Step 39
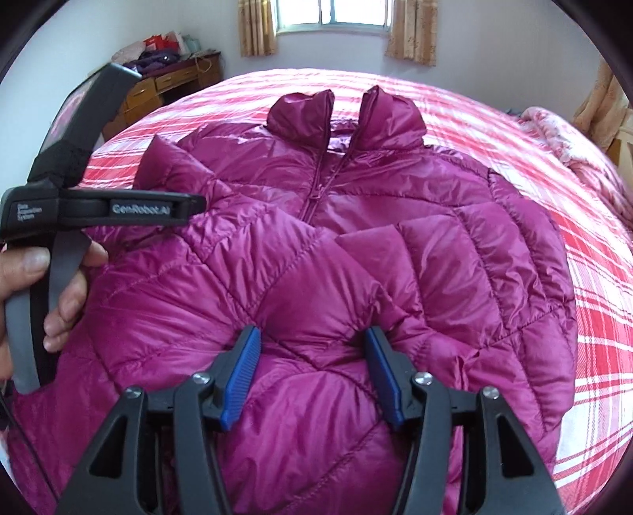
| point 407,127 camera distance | 0.18 m |
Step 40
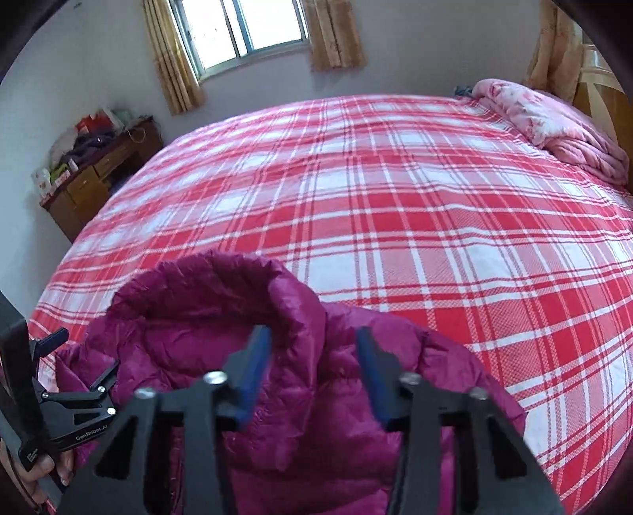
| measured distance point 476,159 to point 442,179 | 0.12 m |
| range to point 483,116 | 0.46 m |
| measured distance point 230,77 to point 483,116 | 1.58 m |
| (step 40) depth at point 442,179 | 0.27 m |
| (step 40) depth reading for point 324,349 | 0.14 m |
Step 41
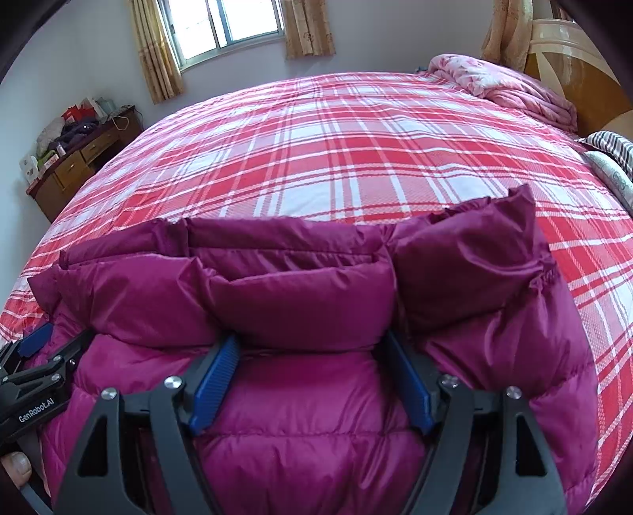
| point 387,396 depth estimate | 0.09 m |
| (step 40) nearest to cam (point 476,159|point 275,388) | point 275,388 |
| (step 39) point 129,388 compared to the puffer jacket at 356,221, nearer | point 129,388 |
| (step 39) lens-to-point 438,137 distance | 0.28 m |
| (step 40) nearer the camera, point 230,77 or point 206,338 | point 206,338 |
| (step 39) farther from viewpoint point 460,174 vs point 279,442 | point 460,174 |
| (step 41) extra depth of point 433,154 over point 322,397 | 0.13 m |
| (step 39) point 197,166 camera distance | 0.19 m |
